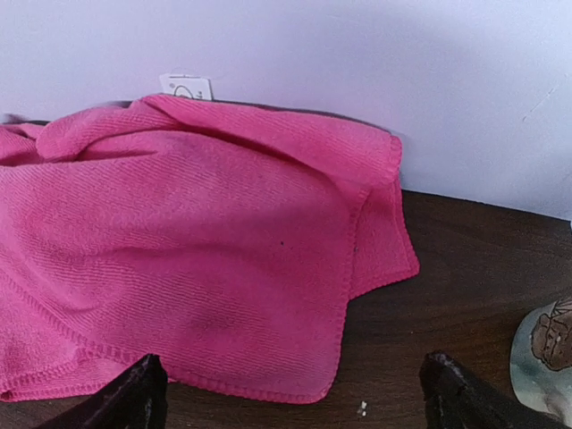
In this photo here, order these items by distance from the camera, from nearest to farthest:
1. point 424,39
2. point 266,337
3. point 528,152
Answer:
point 424,39 < point 266,337 < point 528,152

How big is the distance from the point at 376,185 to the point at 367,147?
0.060 ft

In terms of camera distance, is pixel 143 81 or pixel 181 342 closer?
pixel 181 342

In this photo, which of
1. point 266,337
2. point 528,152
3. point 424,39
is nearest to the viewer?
point 424,39

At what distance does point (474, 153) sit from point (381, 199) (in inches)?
2.41

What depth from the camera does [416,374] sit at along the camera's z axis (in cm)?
13.9

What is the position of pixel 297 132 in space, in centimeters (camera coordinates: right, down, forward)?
(0.3, -3.2, 11.8)

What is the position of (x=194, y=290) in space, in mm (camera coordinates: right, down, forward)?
(-37, 30, 110)

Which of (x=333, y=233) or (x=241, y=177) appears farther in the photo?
(x=333, y=233)

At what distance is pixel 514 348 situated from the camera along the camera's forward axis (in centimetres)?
14.4

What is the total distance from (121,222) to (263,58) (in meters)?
0.085

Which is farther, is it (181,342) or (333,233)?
(333,233)

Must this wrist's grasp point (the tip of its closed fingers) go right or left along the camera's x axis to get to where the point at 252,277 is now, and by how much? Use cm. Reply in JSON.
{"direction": "left", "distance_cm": 1.8}

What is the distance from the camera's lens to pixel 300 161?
13.3 centimetres

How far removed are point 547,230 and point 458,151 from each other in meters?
0.143

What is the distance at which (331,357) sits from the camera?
130mm

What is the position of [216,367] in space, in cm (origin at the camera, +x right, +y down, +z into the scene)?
(-2.8, 5.8, 10.2)

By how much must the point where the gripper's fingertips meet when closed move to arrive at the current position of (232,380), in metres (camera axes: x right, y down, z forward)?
(-0.024, 0.010, 0.011)

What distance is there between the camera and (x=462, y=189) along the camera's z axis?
7.07 inches

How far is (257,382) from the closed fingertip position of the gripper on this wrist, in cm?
2.5

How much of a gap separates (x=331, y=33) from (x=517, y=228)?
0.201 metres

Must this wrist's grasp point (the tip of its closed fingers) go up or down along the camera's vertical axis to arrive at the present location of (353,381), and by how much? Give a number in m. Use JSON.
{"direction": "down", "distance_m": 0.031}

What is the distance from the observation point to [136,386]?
0.072 metres

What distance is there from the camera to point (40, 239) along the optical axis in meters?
0.092

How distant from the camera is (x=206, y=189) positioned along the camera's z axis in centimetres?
11.4

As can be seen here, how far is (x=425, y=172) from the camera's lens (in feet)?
0.554

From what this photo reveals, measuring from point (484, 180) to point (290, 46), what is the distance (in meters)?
0.146
